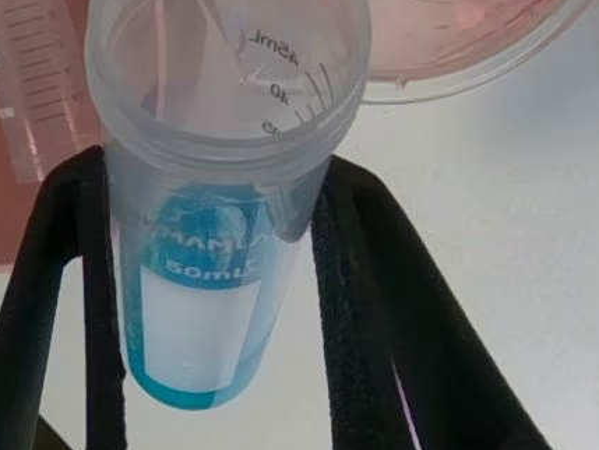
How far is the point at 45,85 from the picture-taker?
0.870ft

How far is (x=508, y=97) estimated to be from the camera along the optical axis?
260 millimetres

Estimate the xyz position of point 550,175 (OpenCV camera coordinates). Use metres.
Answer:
(0.068, -0.014, 0.264)

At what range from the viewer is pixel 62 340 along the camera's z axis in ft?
1.206

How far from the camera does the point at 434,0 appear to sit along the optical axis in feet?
0.839

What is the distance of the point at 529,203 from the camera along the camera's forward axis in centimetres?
27.0

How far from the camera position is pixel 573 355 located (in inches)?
11.12

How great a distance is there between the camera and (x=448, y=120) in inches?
10.59

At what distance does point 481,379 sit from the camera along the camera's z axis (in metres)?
0.090

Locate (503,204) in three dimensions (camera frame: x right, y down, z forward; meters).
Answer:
(0.057, -0.006, 0.272)

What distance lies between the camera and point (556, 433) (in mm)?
294
